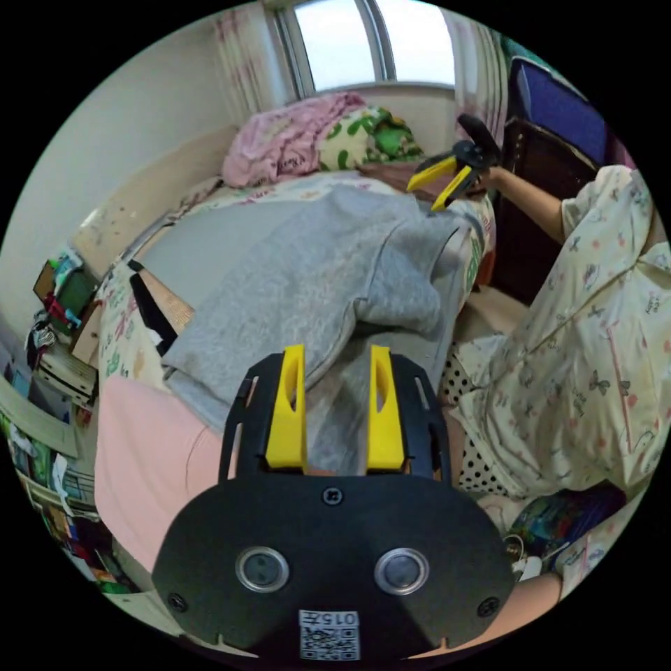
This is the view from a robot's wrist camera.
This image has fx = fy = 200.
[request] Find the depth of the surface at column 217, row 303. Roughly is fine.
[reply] 36 centimeters
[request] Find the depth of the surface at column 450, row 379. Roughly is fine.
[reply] 54 centimeters
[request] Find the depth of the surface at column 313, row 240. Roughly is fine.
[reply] 41 centimeters
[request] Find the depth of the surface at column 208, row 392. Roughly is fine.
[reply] 25 centimeters
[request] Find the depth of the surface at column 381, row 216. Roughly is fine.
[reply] 42 centimeters
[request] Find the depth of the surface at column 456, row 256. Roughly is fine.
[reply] 34 centimeters
